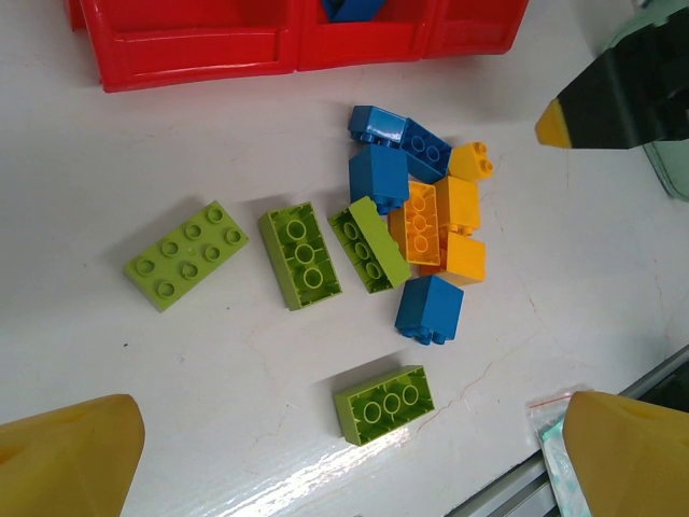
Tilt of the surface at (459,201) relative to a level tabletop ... 2 degrees
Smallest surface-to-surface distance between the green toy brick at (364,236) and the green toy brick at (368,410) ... 5.3 cm
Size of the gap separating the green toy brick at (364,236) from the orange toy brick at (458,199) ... 4.9 cm
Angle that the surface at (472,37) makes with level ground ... 52 degrees
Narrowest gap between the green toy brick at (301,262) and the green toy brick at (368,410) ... 5.8 cm
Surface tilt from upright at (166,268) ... 89 degrees
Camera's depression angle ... 59 degrees
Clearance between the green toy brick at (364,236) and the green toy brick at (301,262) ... 2.0 cm
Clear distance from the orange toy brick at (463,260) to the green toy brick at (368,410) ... 6.6 cm
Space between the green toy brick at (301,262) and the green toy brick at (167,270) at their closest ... 1.6 cm
